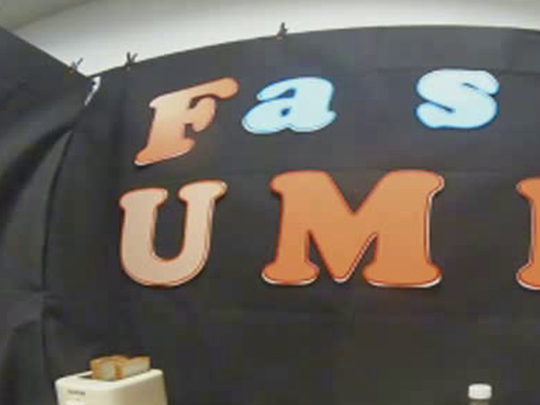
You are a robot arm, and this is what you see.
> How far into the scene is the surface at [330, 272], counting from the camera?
Roughly 85.6 centimeters.
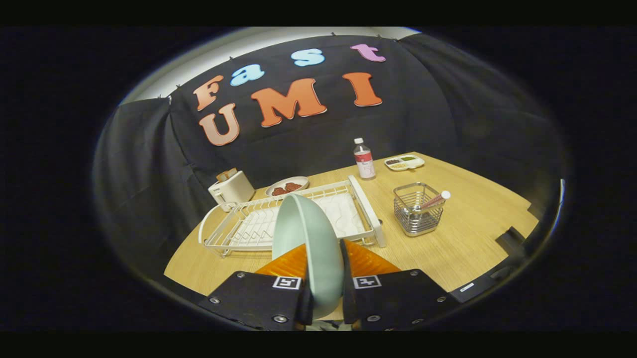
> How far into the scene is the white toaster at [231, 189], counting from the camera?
Roughly 60.9 centimeters.
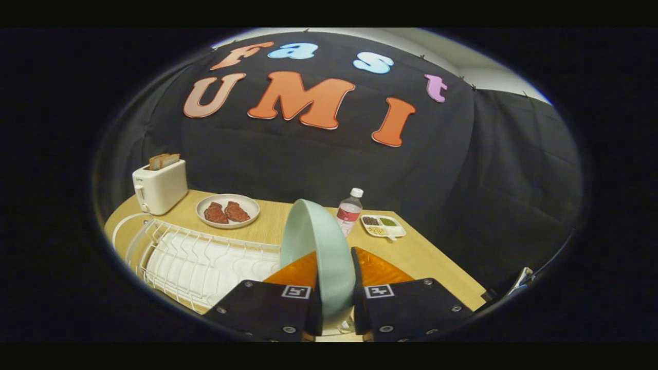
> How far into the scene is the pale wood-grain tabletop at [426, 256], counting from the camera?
Roughly 45.6 centimeters.
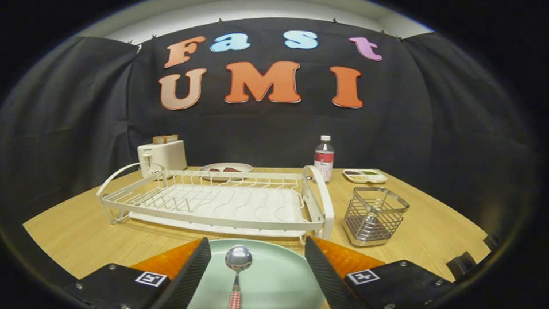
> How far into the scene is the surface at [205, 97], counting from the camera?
Roughly 82.7 centimeters.
